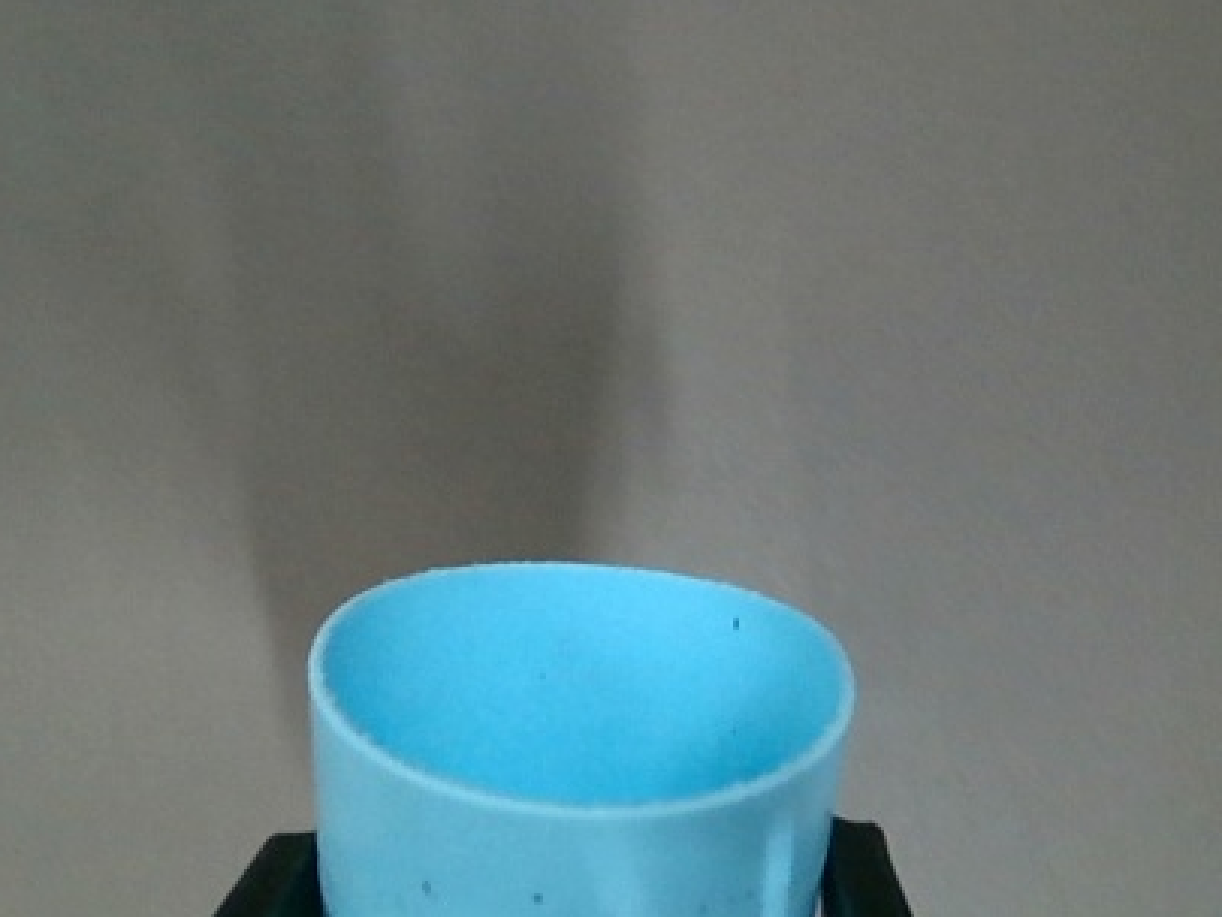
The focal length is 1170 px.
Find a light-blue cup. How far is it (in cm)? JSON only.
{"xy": [577, 761], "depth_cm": 18.7}
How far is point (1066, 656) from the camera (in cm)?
26.0
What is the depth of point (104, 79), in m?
0.217
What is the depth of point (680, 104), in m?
0.232
